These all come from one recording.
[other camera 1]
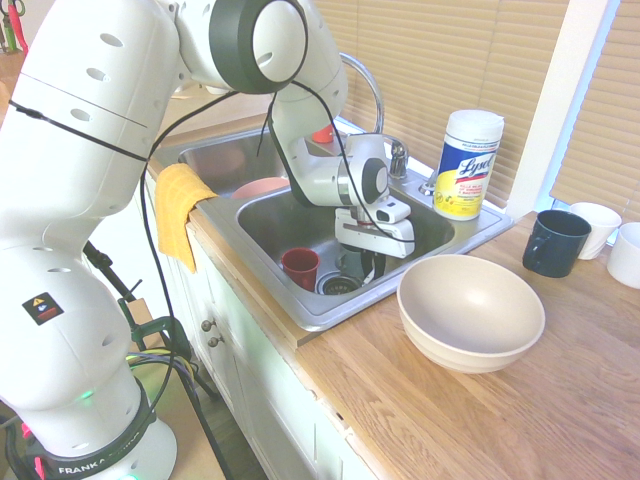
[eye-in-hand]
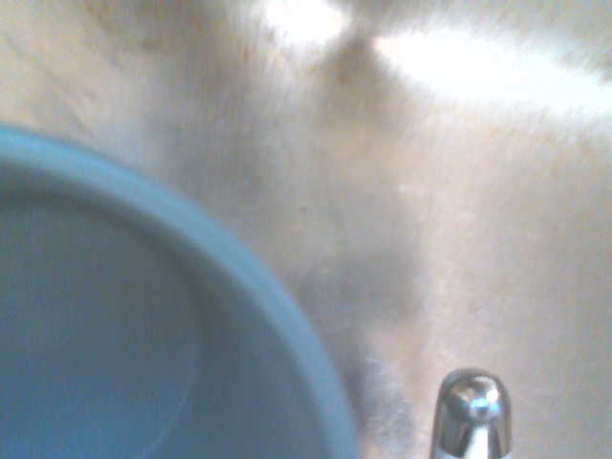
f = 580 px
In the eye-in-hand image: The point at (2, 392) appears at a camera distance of five inches.
